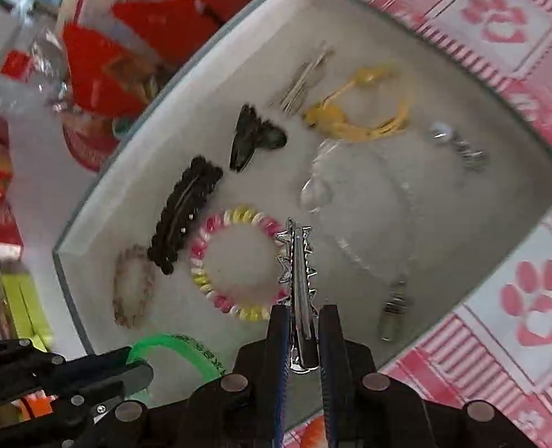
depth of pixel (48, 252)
1297 millimeters
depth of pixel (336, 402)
71 millimeters
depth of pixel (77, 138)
674 millimeters
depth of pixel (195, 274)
204 millimeters
